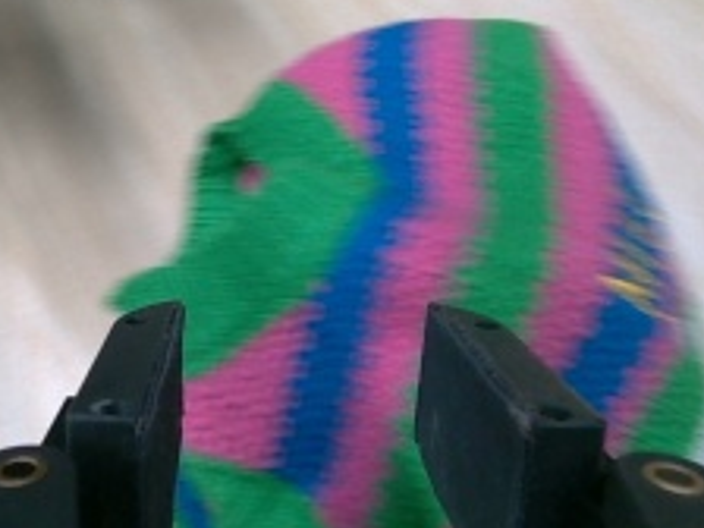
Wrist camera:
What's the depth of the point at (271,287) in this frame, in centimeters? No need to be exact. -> Around 18 cm.
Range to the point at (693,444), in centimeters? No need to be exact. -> Around 16 cm.
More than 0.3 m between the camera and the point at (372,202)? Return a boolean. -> False
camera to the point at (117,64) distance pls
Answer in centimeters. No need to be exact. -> Around 24 cm.
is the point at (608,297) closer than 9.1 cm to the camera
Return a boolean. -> False
